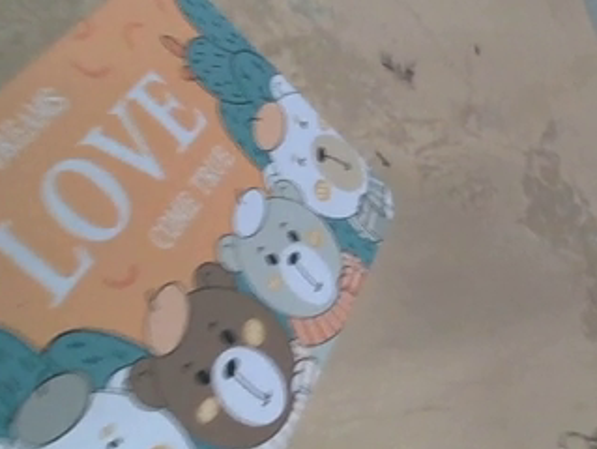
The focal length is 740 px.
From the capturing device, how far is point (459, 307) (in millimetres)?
414

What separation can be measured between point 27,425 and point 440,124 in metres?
0.350

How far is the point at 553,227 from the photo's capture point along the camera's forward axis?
51.0 centimetres

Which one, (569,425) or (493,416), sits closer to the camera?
(493,416)

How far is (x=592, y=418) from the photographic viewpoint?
46.0cm

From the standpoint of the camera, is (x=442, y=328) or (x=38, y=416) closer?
(x=38, y=416)

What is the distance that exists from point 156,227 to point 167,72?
56 millimetres

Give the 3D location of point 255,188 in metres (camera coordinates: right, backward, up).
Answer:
(-0.014, -0.251, 0.012)

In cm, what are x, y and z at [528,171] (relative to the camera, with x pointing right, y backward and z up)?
(16.5, -51.7, 3.8)

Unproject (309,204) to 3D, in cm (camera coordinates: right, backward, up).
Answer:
(0.4, -26.5, 0.7)

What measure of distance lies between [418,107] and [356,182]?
0.627ft

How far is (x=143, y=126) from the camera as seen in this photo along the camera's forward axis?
231 mm

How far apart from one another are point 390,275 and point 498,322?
0.089m

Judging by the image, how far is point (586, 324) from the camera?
0.495 metres

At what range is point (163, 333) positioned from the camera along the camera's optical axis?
0.209 m

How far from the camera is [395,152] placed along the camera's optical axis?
429 millimetres

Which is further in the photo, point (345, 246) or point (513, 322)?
point (513, 322)

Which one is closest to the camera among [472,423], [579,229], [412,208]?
[472,423]

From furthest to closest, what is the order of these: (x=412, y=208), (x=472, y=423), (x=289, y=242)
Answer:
(x=412, y=208) > (x=472, y=423) > (x=289, y=242)

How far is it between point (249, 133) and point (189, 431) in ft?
0.346

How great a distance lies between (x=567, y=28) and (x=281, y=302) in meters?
0.519

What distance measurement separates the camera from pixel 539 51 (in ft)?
1.961

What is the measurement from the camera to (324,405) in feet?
1.085
